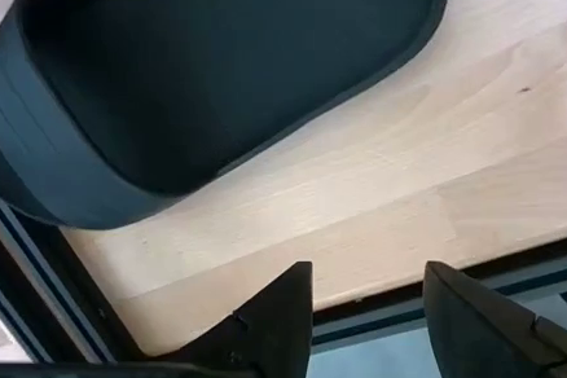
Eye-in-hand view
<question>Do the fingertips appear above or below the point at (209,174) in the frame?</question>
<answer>Below.</answer>
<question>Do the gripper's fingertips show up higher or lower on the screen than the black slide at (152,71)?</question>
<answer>Lower.</answer>
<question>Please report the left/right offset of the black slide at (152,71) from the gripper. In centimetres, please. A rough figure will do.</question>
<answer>8 centimetres to the left.</answer>
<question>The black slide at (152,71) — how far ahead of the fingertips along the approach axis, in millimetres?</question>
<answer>94 millimetres.</answer>
